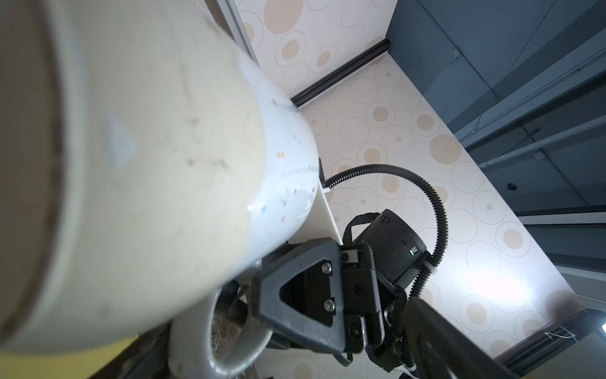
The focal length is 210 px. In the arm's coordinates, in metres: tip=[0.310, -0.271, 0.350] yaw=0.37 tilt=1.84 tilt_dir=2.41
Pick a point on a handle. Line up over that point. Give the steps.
Handle: at (194, 362)
Spot straight below the gripper: (274, 329)
Offset right in the image ≈ -0.015 m
Offset up in the image ≈ -0.025 m
Image right, in the arm's axes = (cos(yaw), sin(yaw)) = (cos(0.37), sin(0.37)) = (0.932, 0.362)
Image up, in the arm's axes = (-sin(yaw), cos(yaw)) = (-0.362, 0.932)
Move = offset right × image right + offset up × image up = -0.015 × (0.932, 0.362) + (-0.025) × (-0.362, 0.932) = (-0.005, -0.029) m
New position = tip + move = (0.310, -0.271) + (-0.005, -0.029) = (0.305, -0.300) m
Distance to move = √((-0.005)² + (-0.029)²) = 0.029 m
Lined up before the move (within 0.02 m)? 0.029 ≥ 0.02, so no
